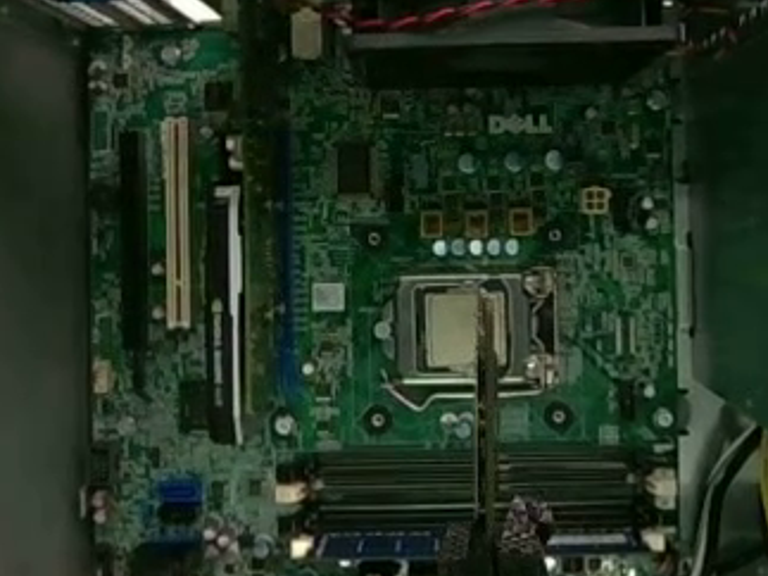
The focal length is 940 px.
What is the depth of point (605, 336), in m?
0.393
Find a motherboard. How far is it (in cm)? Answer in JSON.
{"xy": [315, 243], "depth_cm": 39.5}
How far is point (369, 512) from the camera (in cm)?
38.9
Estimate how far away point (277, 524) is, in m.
0.373
